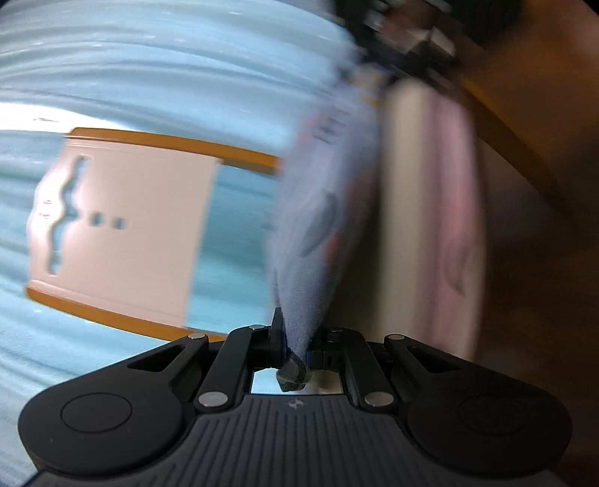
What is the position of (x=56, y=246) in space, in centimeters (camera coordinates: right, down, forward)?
(-66.1, -2.1, 55.8)

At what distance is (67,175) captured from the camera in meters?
0.579

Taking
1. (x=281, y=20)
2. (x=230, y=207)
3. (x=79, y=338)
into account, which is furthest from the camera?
(x=281, y=20)

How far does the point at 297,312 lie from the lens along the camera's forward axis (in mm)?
107

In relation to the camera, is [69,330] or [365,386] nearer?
[365,386]

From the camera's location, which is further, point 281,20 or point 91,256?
point 281,20

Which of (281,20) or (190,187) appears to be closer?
(190,187)

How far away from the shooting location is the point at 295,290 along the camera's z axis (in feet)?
0.354

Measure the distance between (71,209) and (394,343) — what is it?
32.69 inches

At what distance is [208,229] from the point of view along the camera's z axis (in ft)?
2.514

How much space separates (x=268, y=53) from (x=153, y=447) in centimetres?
118.7

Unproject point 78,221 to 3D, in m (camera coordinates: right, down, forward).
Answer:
(-0.591, -0.088, 0.584)

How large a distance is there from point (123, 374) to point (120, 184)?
0.749 metres

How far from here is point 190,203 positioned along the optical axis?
69.6cm

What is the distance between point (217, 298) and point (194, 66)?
0.789 m

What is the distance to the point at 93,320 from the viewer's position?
22.21 inches

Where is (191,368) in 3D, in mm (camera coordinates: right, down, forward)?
(-32, 34, 76)

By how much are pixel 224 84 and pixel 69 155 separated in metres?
0.553

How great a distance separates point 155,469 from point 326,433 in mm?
35

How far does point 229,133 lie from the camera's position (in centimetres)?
80.6

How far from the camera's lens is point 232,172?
31.44 inches

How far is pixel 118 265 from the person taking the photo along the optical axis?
2.020ft

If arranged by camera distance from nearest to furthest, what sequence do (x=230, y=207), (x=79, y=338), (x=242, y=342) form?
(x=242, y=342) → (x=79, y=338) → (x=230, y=207)
